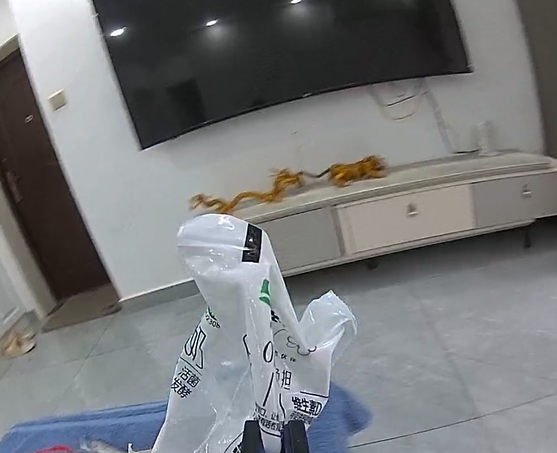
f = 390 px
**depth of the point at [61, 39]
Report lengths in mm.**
1636 mm

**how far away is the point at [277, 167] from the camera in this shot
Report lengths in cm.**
182.0 cm

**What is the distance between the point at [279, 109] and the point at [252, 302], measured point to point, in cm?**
169.3 cm

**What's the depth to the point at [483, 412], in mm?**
846 mm

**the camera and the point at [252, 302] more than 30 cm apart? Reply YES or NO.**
NO

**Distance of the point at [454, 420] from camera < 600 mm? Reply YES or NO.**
NO

